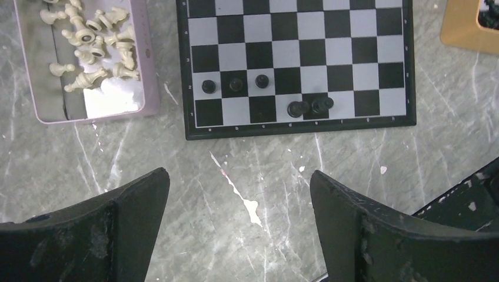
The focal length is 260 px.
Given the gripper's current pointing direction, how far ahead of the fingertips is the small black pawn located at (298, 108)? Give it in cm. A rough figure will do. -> Looks like 13 cm.
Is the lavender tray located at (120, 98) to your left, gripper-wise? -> yes
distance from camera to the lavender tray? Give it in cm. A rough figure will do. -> Estimated at 31 cm.
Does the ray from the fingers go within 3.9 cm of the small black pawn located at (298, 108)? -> no
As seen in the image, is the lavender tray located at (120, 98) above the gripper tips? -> Yes.
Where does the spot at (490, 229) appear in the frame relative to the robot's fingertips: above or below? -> In the frame, the spot at (490, 229) is below the robot's fingertips.
